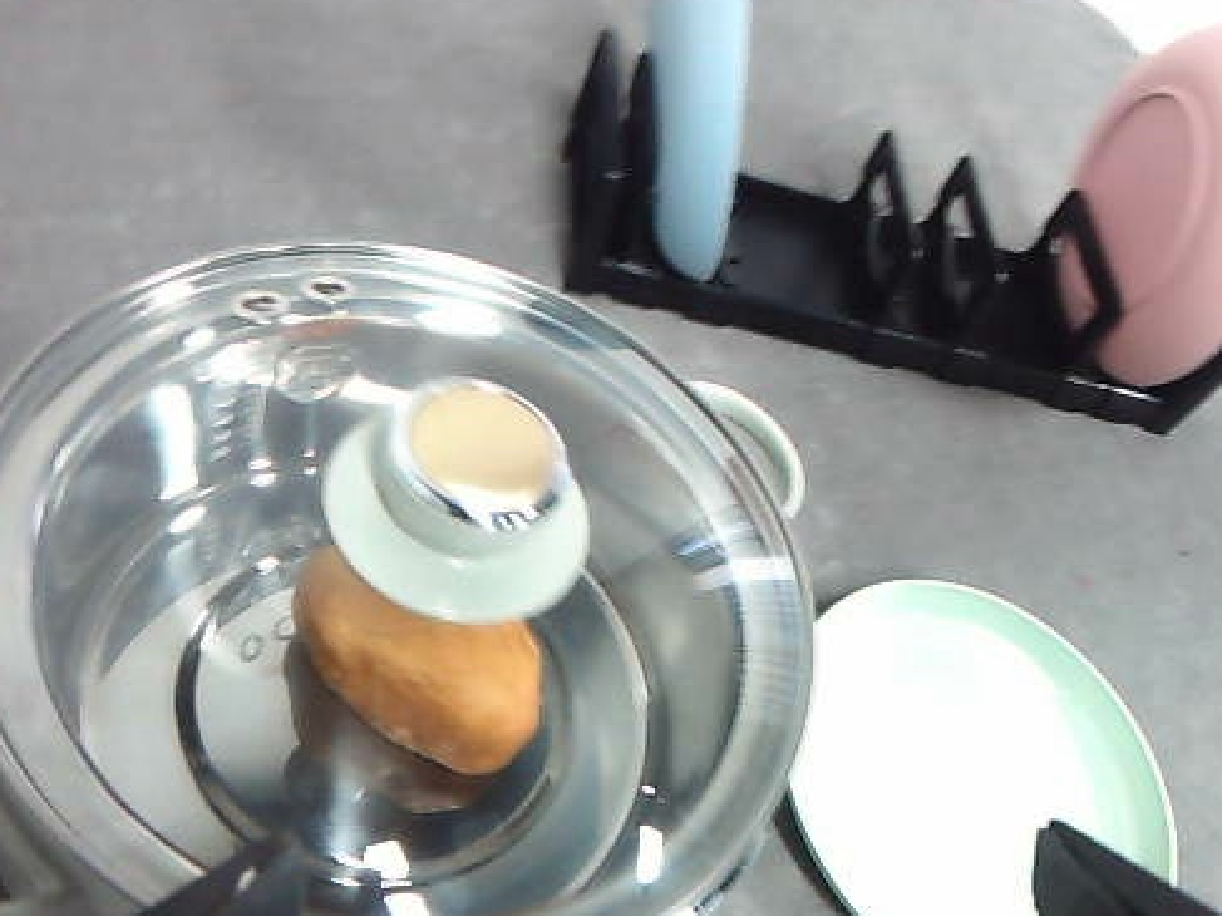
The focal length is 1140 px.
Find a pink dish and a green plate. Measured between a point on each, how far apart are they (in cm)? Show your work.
Pink dish: pixel (1190, 171), depth ≈ 61.5 cm
Green plate: pixel (967, 729), depth ≈ 56.3 cm
Offset across the image ≈ 32.1 cm
Depth offset = 61.5 - 56.3 = 5.2 cm
Straight-line distance = √(offset across the image² + depth offset²) = √(32.1² + 5.2²) = 32.5 cm
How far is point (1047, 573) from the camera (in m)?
0.646
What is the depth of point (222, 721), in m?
0.389
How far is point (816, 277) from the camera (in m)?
0.694
